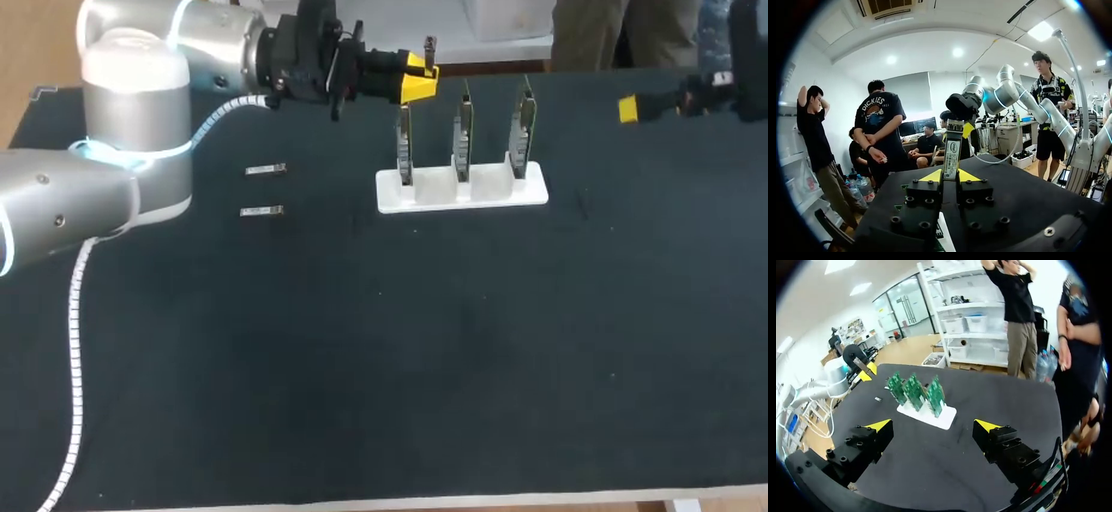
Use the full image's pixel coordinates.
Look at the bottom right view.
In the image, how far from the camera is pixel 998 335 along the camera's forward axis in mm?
1123

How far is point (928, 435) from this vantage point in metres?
0.315

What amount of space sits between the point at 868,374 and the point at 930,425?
244mm

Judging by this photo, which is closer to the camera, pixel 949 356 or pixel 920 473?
pixel 920 473

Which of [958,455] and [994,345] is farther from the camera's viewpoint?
[994,345]

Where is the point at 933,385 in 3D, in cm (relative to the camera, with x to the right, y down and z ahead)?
(-0.8, 0.7, 27.5)

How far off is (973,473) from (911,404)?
0.274 metres

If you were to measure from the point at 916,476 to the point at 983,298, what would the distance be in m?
1.885

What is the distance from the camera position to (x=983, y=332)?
123.4 cm

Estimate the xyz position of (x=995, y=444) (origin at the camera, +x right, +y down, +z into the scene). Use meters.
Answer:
(0.042, 0.044, 0.062)

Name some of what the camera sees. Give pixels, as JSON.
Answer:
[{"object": "white holder", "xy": [932, 417]}]

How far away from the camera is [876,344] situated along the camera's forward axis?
3.646 m

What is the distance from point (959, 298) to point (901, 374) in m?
1.243

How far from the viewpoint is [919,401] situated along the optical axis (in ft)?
1.169

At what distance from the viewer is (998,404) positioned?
12.96 inches

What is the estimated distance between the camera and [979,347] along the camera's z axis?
172.8cm

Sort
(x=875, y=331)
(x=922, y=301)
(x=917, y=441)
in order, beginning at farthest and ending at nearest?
(x=875, y=331)
(x=922, y=301)
(x=917, y=441)

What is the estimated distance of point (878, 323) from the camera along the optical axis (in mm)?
3591
